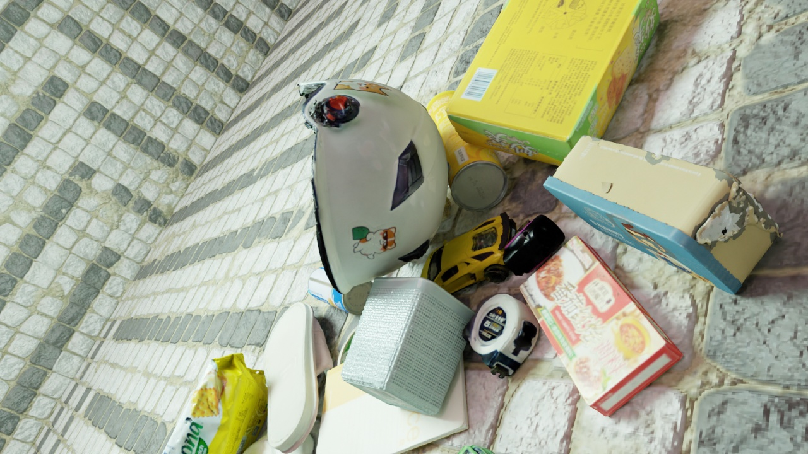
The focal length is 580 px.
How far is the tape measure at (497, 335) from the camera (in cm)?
54.9
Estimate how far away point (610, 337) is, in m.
0.472
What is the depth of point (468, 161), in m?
0.727
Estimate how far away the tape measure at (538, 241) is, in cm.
56.3
